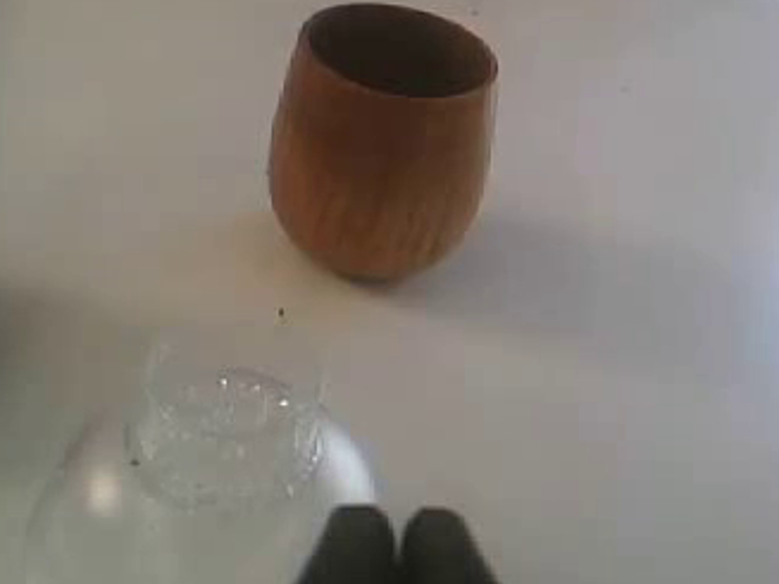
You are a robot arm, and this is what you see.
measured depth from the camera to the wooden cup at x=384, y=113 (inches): 14.4
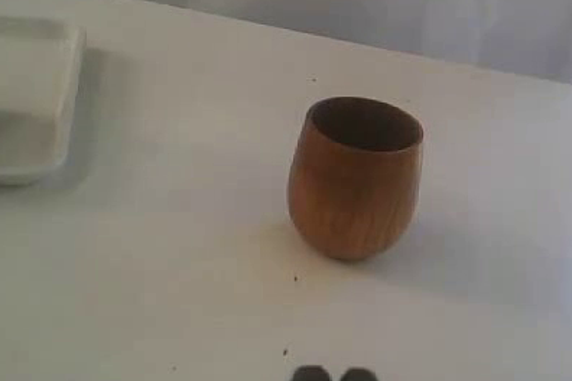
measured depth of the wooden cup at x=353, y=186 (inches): 15.1
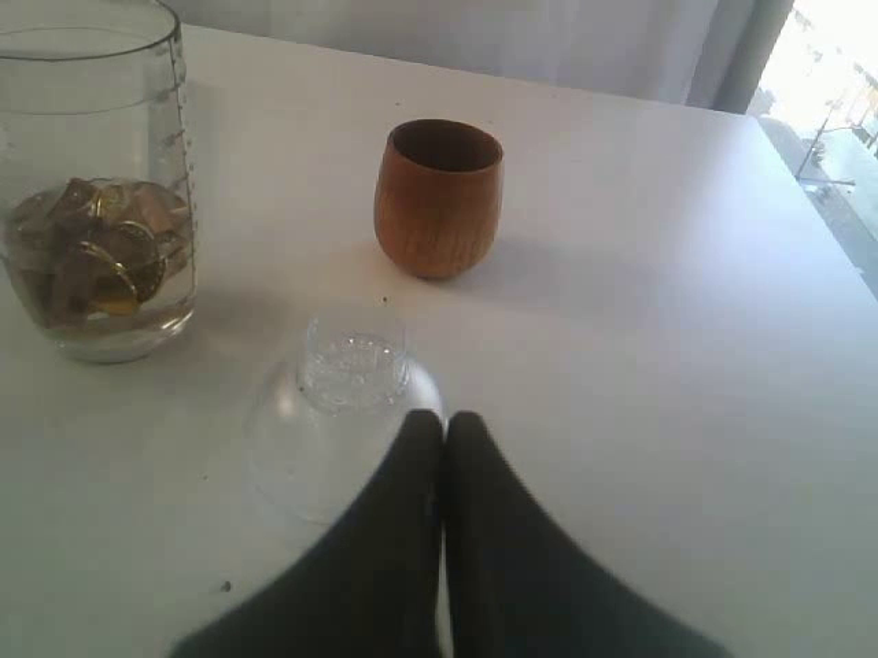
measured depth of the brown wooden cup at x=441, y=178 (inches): 14.4
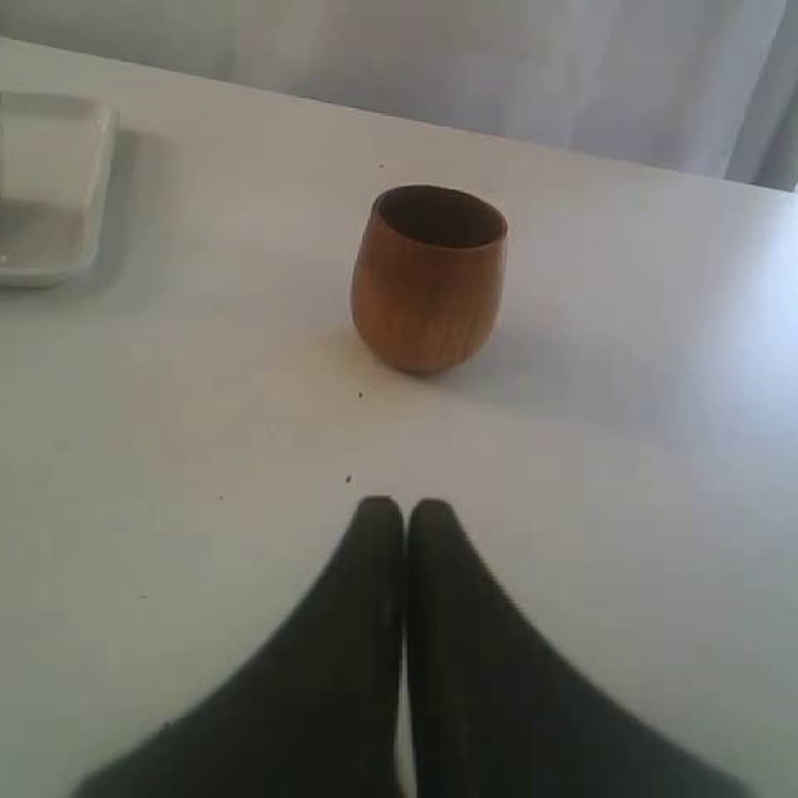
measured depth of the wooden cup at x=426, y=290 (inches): 15.2
